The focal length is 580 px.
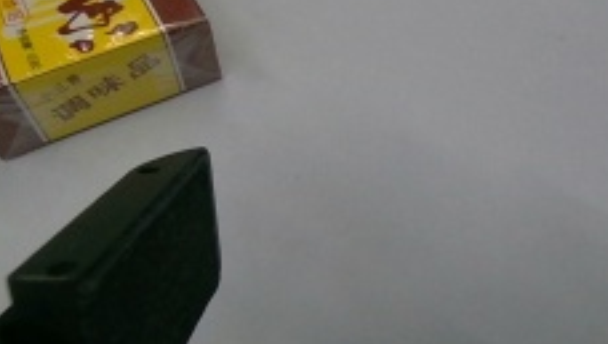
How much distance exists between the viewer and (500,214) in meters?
0.149

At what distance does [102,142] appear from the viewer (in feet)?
0.540

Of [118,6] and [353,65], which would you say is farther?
[353,65]

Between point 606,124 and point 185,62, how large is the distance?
124 mm

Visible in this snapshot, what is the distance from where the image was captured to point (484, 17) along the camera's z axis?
0.187 metres

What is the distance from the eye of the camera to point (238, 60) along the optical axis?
0.179 metres

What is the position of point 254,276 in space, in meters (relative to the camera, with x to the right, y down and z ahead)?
(-0.011, 0.025, 0.144)

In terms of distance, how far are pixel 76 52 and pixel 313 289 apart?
8.0 cm

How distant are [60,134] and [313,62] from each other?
0.234 ft

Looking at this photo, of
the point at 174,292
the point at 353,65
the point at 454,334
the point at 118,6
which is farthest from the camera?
the point at 353,65

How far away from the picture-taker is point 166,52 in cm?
15.6

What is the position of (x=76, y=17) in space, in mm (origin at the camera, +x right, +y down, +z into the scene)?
(-56, -39, 153)

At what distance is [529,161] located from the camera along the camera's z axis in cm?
15.7

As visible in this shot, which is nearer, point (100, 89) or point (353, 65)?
point (100, 89)

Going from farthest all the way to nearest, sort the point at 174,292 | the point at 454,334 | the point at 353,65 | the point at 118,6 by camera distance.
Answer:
1. the point at 353,65
2. the point at 118,6
3. the point at 454,334
4. the point at 174,292

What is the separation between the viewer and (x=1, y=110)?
14.9 cm

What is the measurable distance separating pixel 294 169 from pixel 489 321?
0.207 ft

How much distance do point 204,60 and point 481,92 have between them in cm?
8.2

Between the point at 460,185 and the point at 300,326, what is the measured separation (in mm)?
56

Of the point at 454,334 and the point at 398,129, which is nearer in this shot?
the point at 454,334

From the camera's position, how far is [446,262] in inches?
5.63

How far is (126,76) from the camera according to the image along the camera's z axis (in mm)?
157

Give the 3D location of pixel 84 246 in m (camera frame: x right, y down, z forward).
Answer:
(-0.024, 0.008, 0.071)
